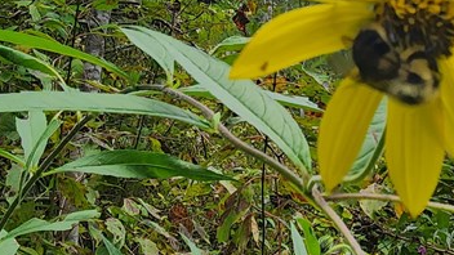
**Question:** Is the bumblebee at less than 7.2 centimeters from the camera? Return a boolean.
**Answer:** False

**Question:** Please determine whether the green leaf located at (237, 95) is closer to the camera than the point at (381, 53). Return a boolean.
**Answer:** False

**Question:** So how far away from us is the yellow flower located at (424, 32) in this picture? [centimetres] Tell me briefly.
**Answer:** It's roughly 14.8 centimeters from the lens.

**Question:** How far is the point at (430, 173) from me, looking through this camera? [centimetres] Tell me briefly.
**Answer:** Depth: 14.4 centimeters.

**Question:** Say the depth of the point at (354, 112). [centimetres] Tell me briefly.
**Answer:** Looks like 14.2 centimeters.

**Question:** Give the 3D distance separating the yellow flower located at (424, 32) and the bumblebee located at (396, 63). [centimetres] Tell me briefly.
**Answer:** They're about 1.2 centimeters apart.

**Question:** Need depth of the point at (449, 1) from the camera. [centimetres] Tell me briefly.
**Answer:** 14.9 centimeters or so.

